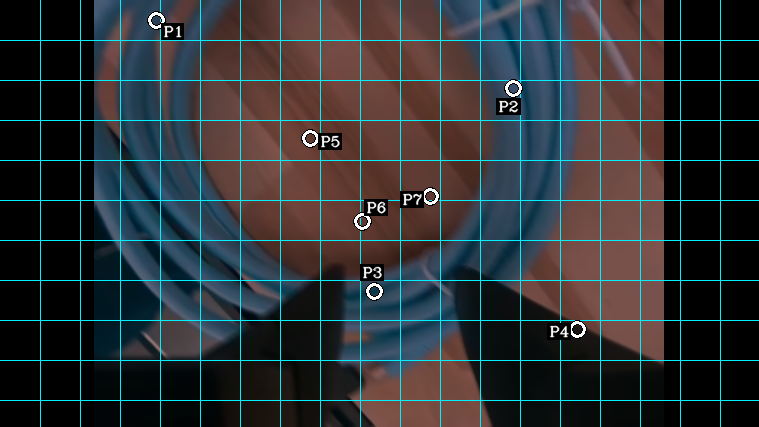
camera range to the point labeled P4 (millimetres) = 69
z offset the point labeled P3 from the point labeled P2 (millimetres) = 30
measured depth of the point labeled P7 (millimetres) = 127
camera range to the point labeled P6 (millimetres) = 136
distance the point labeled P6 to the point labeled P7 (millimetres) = 26
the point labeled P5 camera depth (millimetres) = 128
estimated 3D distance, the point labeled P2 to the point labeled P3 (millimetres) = 73
